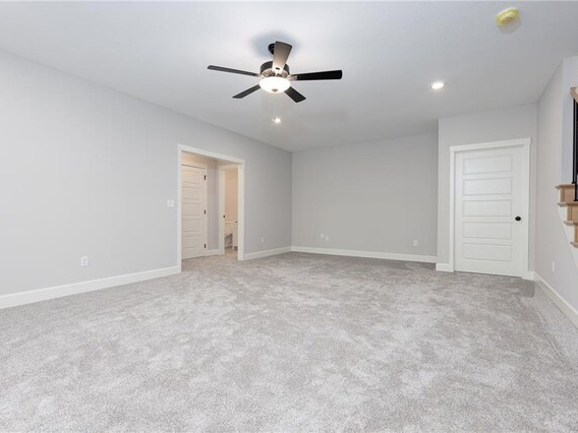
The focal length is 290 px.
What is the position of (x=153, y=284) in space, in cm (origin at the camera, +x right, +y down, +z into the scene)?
(-188, 94, 401)

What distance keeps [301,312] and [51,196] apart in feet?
10.2

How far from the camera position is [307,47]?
2896mm

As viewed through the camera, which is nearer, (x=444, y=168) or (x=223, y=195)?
(x=444, y=168)

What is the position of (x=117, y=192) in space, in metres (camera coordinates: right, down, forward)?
(-2.33, -0.32, 3.93)

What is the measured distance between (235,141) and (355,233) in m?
3.41

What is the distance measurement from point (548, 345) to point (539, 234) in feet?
8.28

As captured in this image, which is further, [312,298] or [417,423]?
[312,298]

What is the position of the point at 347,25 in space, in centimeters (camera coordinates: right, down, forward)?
(51, -167, 257)

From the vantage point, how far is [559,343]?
229 centimetres

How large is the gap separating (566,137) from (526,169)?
4.99 feet

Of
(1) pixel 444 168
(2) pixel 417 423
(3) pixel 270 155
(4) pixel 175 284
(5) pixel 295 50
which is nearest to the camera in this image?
(2) pixel 417 423

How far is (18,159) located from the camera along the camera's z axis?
305 centimetres

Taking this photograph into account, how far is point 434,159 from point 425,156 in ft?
0.57

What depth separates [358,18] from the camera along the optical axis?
2480 millimetres

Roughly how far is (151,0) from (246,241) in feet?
15.0

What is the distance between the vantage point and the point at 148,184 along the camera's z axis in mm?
4315

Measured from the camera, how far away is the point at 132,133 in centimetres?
412

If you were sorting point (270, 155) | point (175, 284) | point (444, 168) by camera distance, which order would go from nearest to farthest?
1. point (175, 284)
2. point (444, 168)
3. point (270, 155)

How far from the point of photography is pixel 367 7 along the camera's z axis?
2.35 meters

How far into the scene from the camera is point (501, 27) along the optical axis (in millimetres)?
2598

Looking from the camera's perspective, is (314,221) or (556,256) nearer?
(556,256)

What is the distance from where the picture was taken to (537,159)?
4309 millimetres
